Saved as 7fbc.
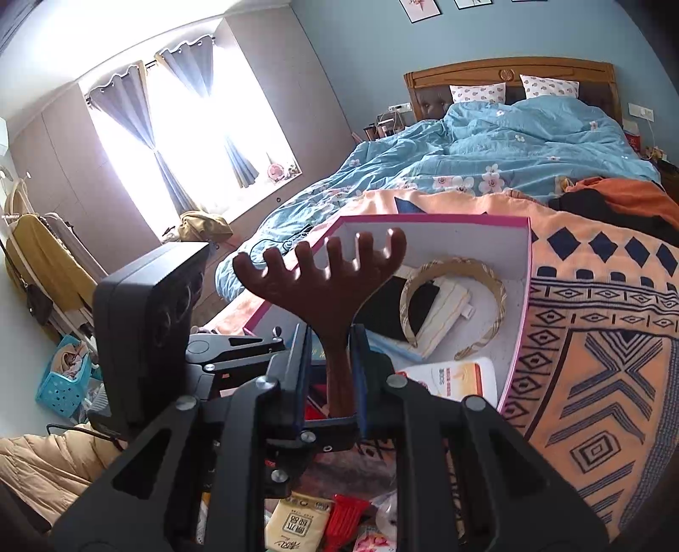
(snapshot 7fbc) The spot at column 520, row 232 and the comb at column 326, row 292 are 0.26 m apart.
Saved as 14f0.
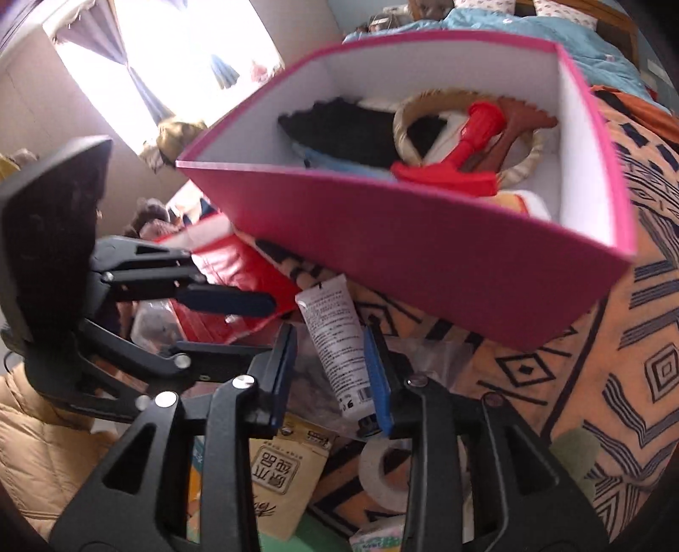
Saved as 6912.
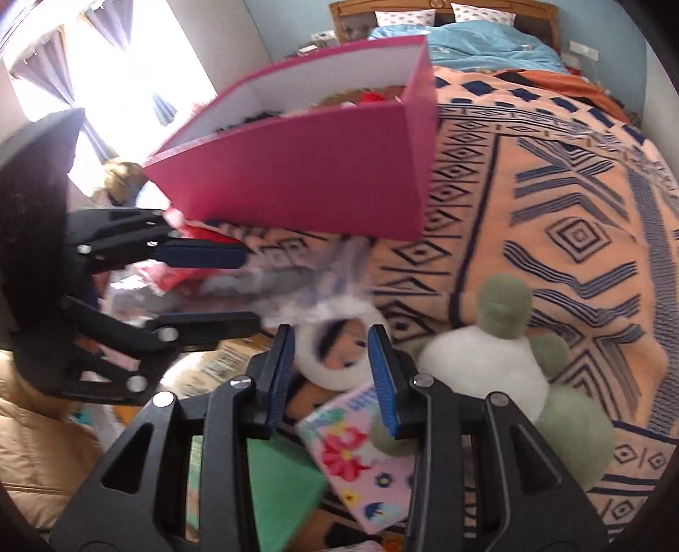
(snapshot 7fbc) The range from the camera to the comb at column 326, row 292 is 0.11 m.
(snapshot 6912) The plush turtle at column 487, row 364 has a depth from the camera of 0.09 m.
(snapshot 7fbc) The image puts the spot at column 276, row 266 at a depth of 0.11 m.
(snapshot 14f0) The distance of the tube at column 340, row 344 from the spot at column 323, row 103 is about 0.29 m.
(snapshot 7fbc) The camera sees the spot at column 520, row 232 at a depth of 0.24 m.
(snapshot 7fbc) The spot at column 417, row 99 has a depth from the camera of 1.78 m.
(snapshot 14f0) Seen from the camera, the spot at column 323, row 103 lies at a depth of 0.28 m.
